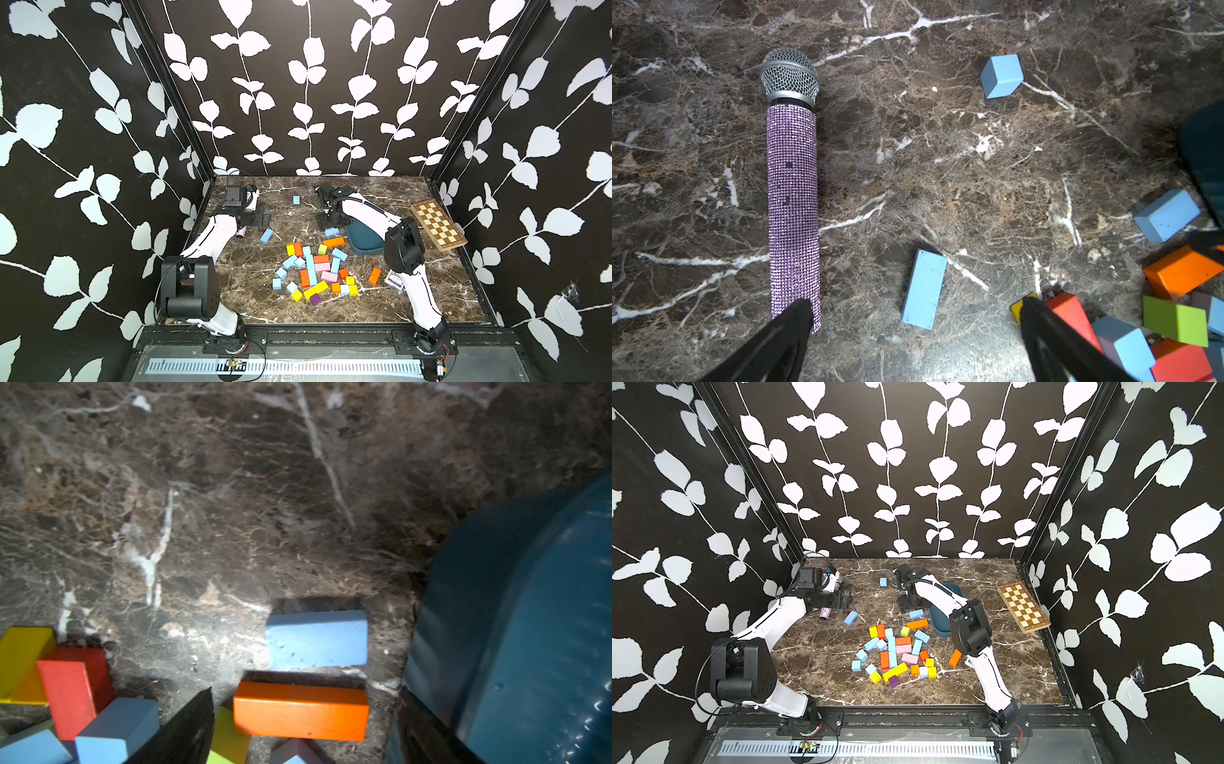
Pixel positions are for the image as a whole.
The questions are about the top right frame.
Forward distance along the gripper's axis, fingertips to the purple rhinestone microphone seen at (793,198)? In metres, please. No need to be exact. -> Approx. 0.09 m
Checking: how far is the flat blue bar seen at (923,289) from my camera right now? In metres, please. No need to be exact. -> Approx. 0.20 m
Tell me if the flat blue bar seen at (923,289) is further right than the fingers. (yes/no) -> Yes
